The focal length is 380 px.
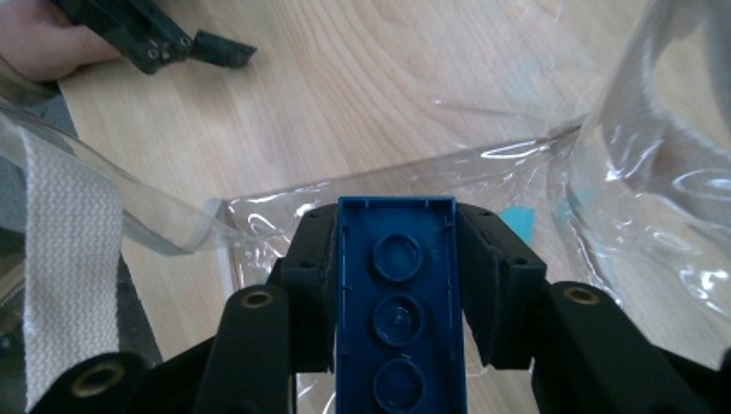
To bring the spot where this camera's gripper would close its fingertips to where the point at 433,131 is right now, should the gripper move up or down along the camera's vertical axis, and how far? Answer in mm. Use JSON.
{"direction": "up", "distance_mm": 58}

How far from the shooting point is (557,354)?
0.202 ft

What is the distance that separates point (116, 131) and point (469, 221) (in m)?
0.288

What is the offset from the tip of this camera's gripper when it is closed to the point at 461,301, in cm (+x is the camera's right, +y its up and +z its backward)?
(1.4, -1.6, 2.2)

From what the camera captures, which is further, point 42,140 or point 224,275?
point 224,275

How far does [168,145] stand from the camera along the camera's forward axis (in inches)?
10.71

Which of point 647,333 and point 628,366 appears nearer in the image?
point 628,366

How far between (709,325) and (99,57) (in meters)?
0.437

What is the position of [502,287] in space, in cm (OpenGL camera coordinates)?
(2.6, -1.5, -7.1)

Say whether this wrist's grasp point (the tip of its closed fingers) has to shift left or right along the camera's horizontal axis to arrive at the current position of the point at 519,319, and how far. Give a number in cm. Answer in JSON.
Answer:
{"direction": "right", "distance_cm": 2.1}

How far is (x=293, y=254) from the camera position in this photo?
76 millimetres

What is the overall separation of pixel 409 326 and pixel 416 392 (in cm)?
1.4

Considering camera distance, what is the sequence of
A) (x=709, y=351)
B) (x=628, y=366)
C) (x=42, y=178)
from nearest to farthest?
(x=628, y=366), (x=42, y=178), (x=709, y=351)

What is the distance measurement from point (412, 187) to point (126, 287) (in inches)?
8.34

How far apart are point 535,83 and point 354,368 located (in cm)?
24.0

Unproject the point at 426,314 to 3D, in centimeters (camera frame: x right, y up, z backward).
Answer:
(1.5, -2.6, -8.9)

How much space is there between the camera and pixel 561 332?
61 mm

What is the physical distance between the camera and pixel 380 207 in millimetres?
97

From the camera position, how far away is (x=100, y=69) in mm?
284

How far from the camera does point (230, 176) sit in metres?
0.265

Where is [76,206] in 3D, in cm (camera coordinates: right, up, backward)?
(-9.1, 0.0, -11.8)

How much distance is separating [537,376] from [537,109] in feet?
0.735

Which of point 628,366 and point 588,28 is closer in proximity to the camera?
point 628,366

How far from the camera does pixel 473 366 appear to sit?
0.237 meters

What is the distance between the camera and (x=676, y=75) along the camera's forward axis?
0.815 ft

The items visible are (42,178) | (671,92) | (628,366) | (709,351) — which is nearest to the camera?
(628,366)

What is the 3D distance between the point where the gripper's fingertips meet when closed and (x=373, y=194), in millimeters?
143
